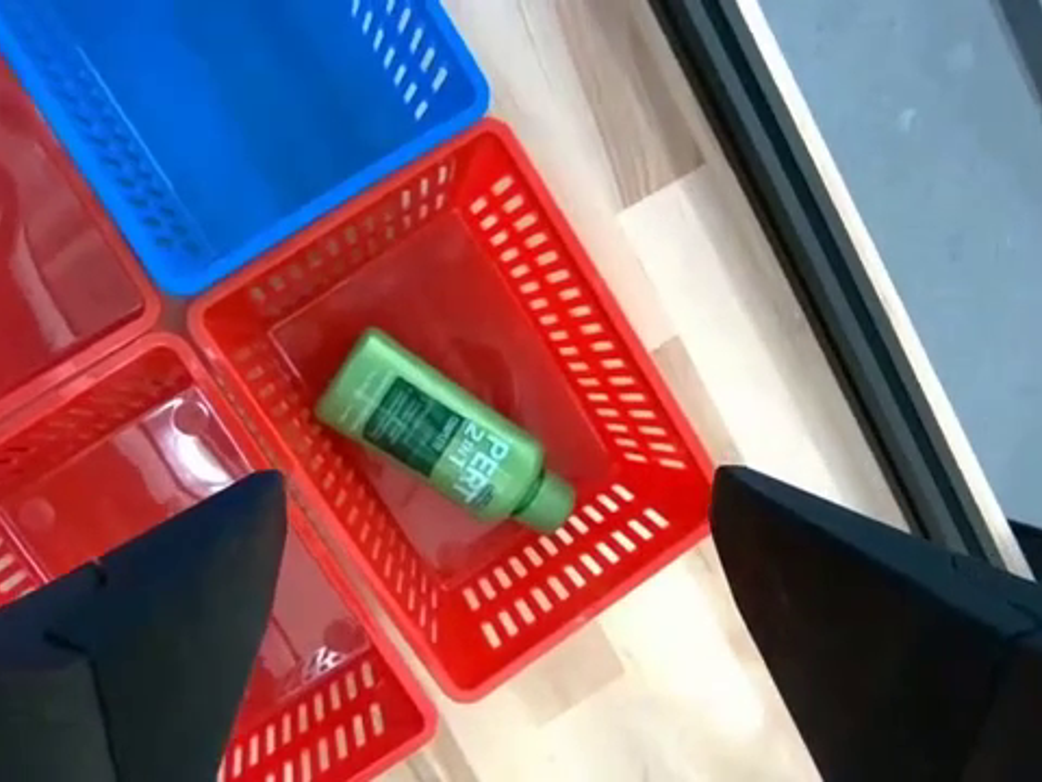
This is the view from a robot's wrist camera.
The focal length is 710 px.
[INFO] the green bottle located at <391, 402> length (metres): 0.10
[INFO] the green bottle located at <391, 402> to the red basket located at <448, 261> straight line (metres): 0.06
[INFO] width of the green bottle located at <391, 402> in scene (metres): 0.03
[INFO] the red basket located at <448, 261> depth from viewpoint (metres): 0.27
[INFO] depth reading for the green bottle located at <391, 402> (metres): 0.24
